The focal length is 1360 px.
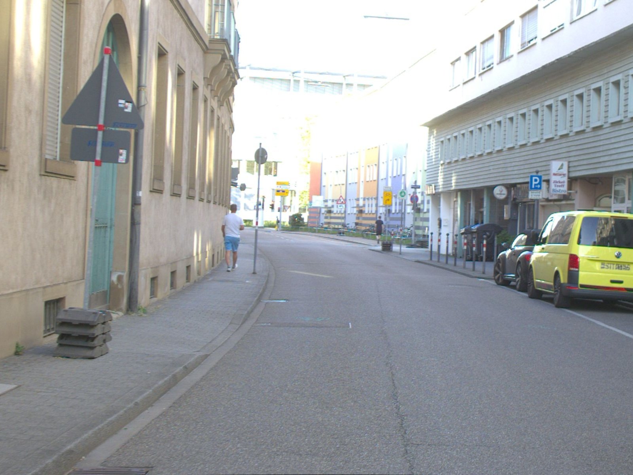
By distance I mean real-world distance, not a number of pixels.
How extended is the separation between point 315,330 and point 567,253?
31.9 feet

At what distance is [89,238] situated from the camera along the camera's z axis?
1572 centimetres

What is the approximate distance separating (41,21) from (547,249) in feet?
57.9

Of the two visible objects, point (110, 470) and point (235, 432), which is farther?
point (235, 432)

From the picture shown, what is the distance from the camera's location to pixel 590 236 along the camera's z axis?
1003 inches

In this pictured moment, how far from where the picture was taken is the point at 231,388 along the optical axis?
12.2 meters

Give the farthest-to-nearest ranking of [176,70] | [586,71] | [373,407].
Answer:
[586,71] → [176,70] → [373,407]

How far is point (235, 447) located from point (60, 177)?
582 cm

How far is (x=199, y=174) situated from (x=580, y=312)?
754 centimetres

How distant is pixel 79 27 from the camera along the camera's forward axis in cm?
1530

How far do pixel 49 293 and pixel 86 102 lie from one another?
2503 millimetres

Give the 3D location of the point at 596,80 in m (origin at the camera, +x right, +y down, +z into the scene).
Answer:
(8.13, -4.53, 39.36)

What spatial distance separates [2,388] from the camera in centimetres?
1074

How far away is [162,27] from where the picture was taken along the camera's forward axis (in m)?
19.5

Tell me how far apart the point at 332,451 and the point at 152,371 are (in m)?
3.74

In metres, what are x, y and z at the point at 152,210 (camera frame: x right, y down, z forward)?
(-2.34, -0.38, 19.36)

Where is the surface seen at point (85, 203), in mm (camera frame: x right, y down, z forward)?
(-2659, -393, 15560)

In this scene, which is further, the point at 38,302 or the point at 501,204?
the point at 501,204

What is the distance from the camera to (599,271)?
2541 centimetres

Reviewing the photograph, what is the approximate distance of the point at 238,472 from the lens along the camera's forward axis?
27.2 feet

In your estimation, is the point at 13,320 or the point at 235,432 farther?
the point at 13,320

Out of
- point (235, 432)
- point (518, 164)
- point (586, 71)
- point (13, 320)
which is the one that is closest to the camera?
point (235, 432)

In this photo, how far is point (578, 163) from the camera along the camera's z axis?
1597 inches
